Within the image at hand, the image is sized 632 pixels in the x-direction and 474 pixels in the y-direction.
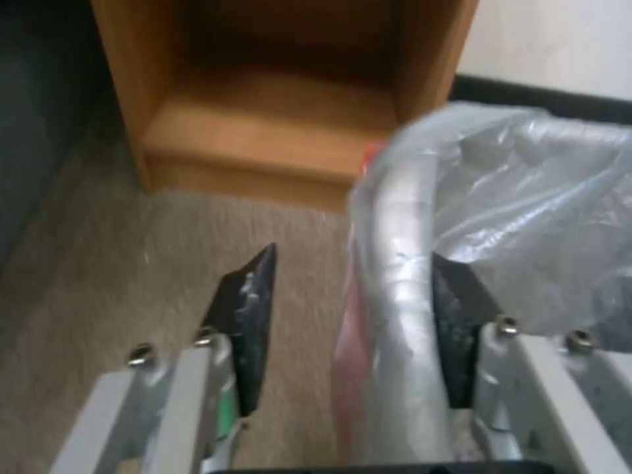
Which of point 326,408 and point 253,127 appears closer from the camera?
point 326,408

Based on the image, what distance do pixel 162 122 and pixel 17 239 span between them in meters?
0.210

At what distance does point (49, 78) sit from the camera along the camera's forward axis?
17.20 inches

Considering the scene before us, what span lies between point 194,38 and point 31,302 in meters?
0.401

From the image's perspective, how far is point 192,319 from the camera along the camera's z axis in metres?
0.394

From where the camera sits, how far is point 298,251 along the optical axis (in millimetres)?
463

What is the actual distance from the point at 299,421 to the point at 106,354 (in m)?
0.223

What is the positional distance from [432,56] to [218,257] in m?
0.342

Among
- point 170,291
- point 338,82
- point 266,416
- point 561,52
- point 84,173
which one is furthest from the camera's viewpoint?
point 561,52

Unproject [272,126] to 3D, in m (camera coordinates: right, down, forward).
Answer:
(-0.065, -0.131, 0.493)

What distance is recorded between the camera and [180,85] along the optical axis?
1.683 feet

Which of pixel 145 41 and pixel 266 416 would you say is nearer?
pixel 266 416

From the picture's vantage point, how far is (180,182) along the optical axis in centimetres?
48.1

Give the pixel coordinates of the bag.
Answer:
(526,198)

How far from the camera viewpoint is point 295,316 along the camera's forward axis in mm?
412

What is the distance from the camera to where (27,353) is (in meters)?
0.346

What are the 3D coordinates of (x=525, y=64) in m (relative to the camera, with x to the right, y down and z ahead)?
(0.450, -0.284, 0.684)

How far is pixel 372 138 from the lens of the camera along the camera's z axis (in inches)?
19.99
